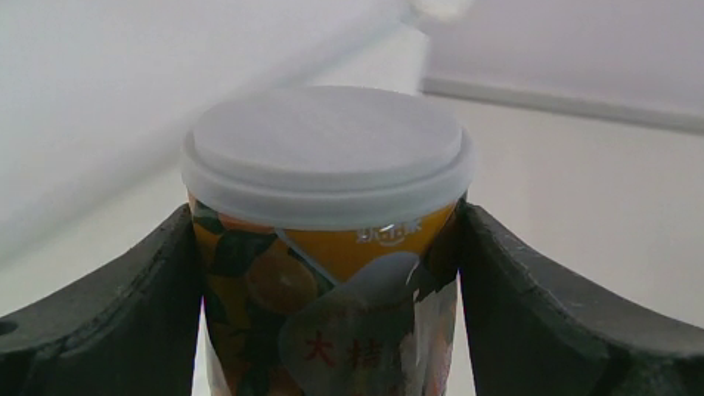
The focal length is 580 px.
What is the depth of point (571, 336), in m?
0.07
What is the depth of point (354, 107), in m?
0.14
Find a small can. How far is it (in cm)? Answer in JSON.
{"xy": [328, 192], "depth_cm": 10.8}
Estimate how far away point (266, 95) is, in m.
0.15
